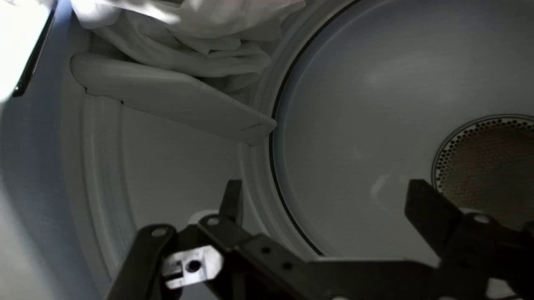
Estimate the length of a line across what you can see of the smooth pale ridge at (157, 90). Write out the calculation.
Physical size ≈ 34.4 cm
Edge pixels: (71, 61), (272, 130)
Apparent size = √((272 − 71)² + (130 − 61)²) = 213 px
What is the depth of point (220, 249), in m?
0.101
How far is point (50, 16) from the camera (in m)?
0.263
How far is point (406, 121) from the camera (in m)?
0.579
